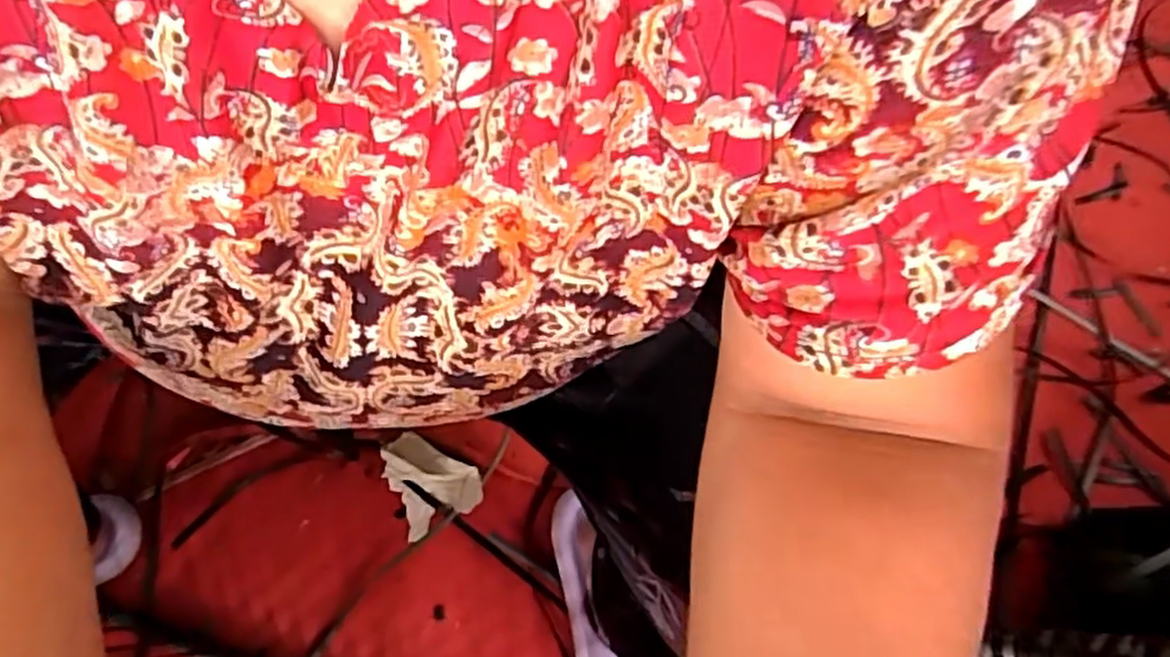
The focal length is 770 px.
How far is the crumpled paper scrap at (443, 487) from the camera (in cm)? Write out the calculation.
Edges: (391, 441), (428, 533)
Physical span ≈ 9.8 cm
Span in the image = √((428 - 391)² + (533 - 441)²) = 99 px
Depth = focal length × physical span / span in the image = 770 × 9.8 / 99 = 76.2 cm
